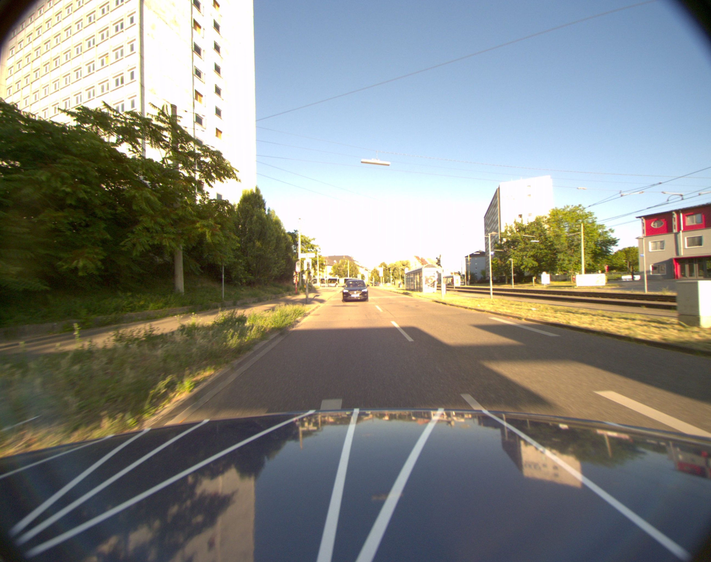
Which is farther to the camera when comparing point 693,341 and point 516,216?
point 516,216

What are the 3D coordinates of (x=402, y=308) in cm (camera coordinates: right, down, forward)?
(258, 139, 1407)

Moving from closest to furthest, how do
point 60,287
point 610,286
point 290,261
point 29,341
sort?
1. point 29,341
2. point 60,287
3. point 290,261
4. point 610,286

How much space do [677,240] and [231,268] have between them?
68884 mm

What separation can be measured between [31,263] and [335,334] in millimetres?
8680

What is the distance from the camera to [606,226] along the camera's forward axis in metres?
60.6

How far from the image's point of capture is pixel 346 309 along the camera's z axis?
14.6m

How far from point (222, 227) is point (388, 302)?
11327mm

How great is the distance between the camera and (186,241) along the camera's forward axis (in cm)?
1008

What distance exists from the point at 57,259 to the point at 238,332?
553 cm

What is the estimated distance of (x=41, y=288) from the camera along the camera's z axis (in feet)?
23.5

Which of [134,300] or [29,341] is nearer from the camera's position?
[29,341]

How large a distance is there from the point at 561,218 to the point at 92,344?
78.1 metres

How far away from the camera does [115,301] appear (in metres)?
9.45

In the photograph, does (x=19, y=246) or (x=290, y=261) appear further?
(x=290, y=261)

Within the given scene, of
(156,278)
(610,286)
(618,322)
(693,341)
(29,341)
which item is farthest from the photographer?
(610,286)

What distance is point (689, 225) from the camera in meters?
42.2

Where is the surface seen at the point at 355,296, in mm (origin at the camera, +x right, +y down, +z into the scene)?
(-78, 890, 17402)

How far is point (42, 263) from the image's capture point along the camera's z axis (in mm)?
7010

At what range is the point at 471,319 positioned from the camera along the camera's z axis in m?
9.95

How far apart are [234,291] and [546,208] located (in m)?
90.9

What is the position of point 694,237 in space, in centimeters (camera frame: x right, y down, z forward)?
(5598, -763, 4140)

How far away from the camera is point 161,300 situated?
1010 centimetres
